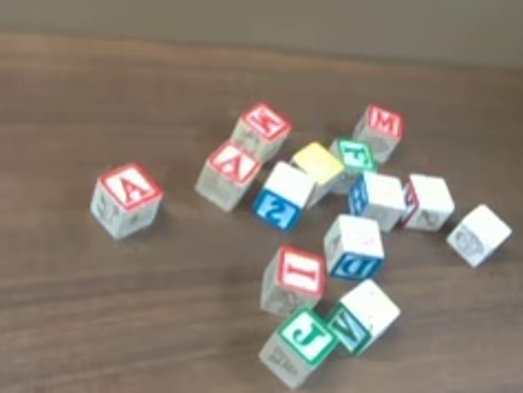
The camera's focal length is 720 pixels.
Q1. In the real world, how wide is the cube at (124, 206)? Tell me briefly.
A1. Probably around 4.2 centimeters.

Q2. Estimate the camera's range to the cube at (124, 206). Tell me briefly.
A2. Close to 43.3 centimeters.

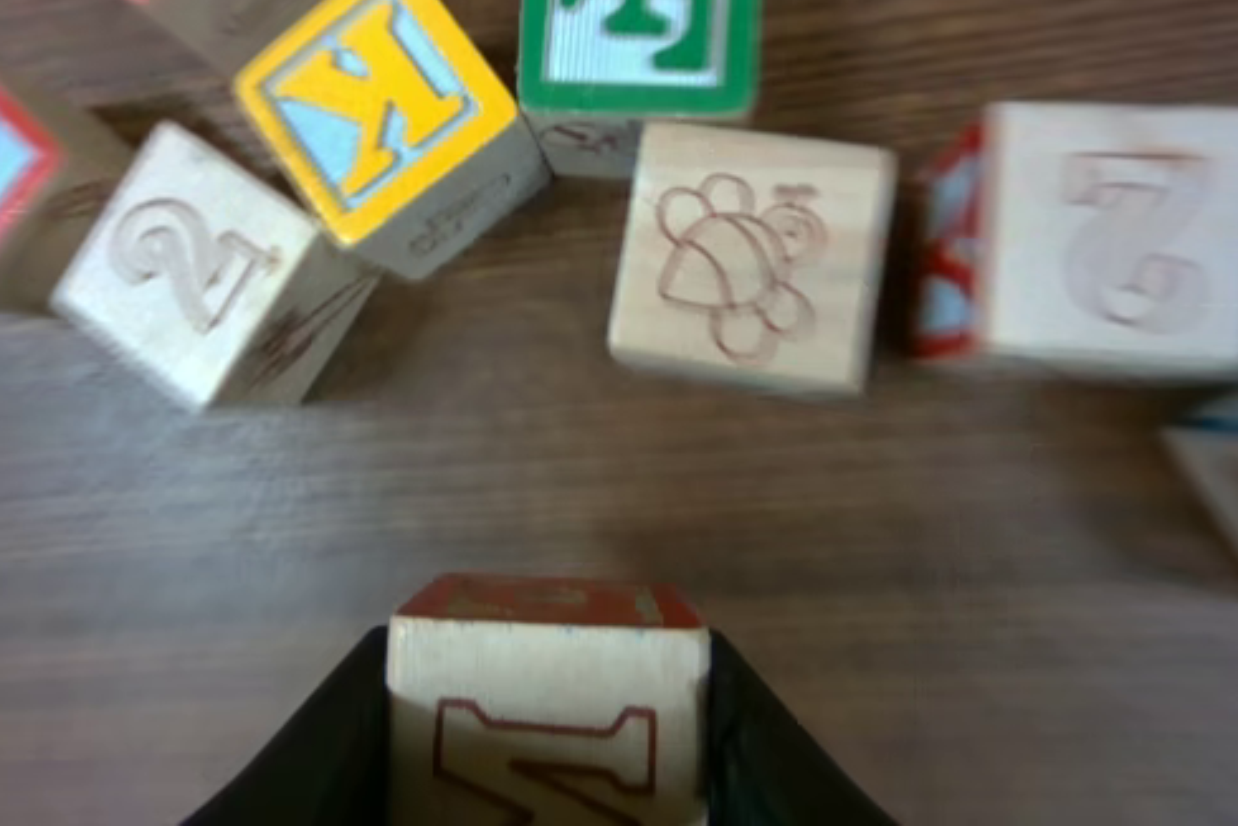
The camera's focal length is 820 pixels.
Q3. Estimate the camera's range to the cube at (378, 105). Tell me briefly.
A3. Close to 11.0 centimeters.

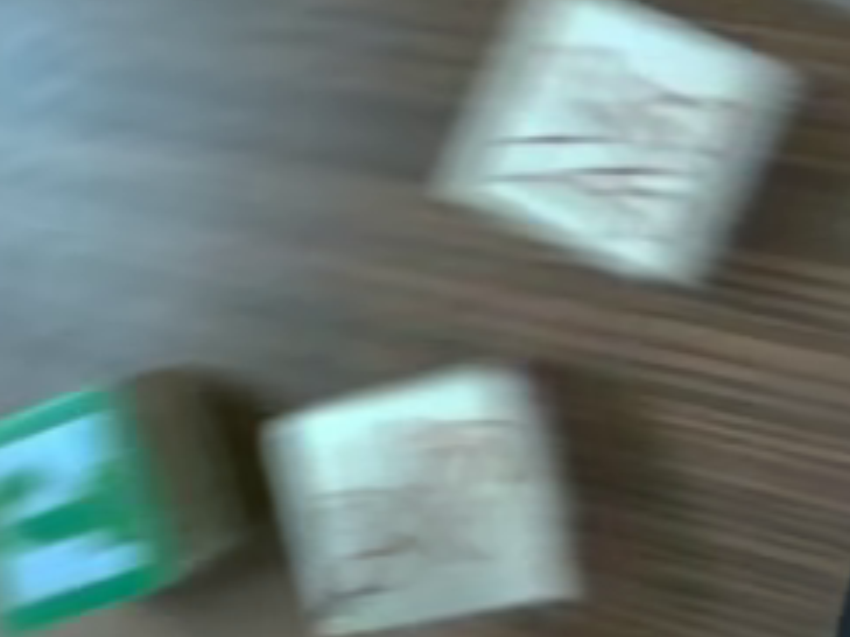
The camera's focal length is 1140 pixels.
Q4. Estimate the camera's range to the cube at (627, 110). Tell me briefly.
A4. Close to 14.4 centimeters.

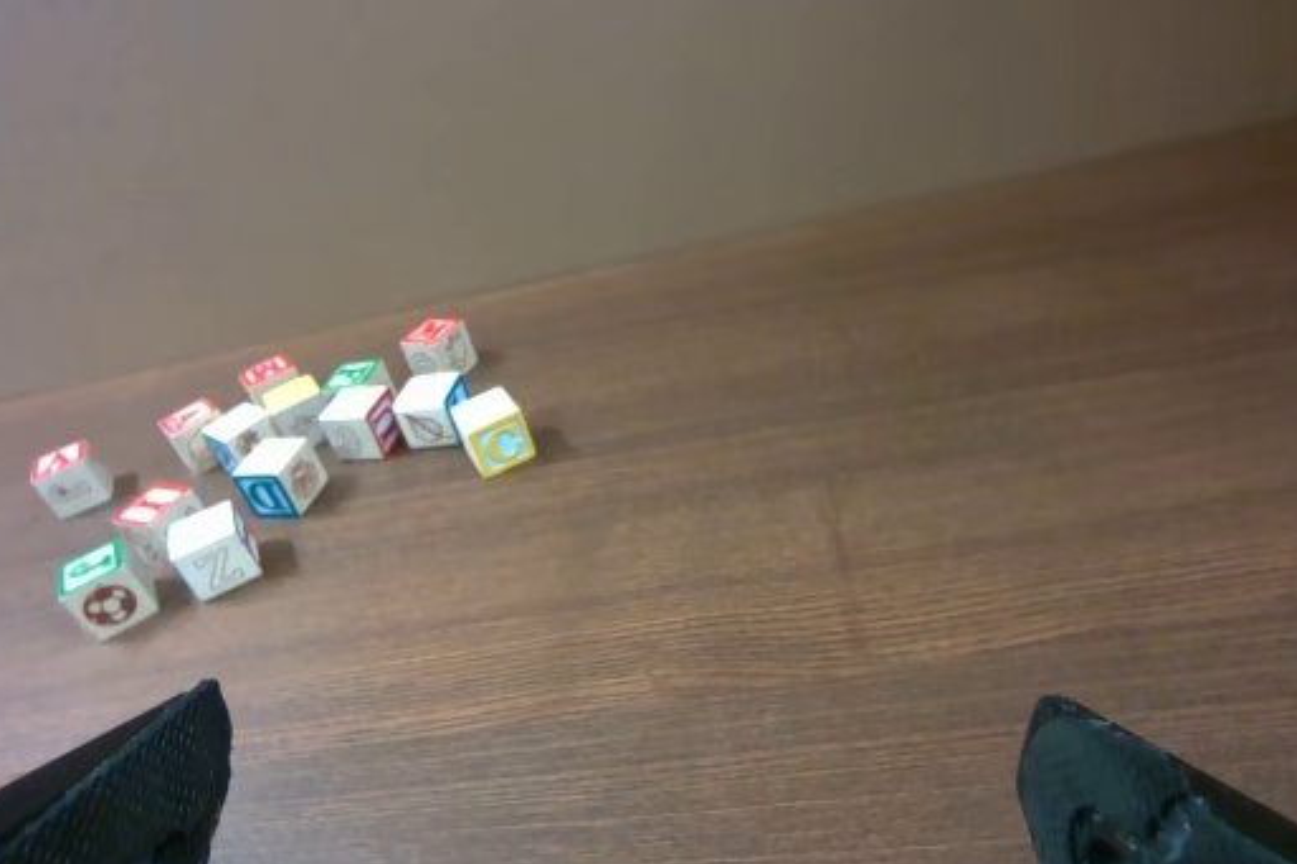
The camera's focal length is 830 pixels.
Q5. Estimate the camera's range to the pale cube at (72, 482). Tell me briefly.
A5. Close to 47.2 centimeters.

